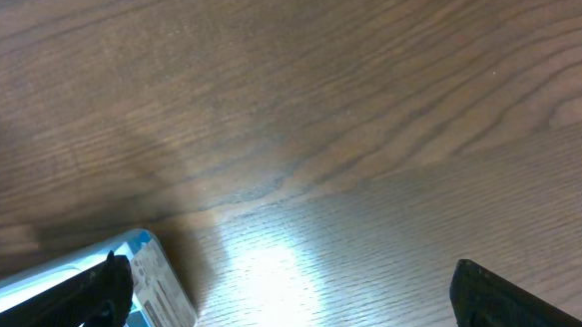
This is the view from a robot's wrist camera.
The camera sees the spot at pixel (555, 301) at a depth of 284mm.
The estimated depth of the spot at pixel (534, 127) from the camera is 256mm.
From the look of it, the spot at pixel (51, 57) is 269mm from the camera.
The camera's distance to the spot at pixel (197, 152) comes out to 277mm.
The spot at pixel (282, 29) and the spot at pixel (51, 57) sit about 195mm from each other.
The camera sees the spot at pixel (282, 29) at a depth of 254mm.
